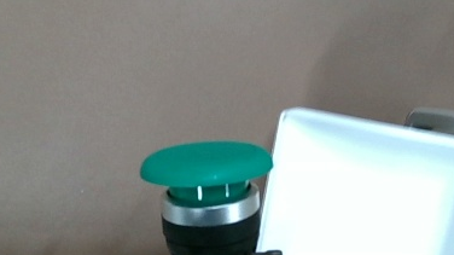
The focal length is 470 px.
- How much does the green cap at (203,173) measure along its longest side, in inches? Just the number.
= 1.5
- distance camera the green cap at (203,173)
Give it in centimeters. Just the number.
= 13.5
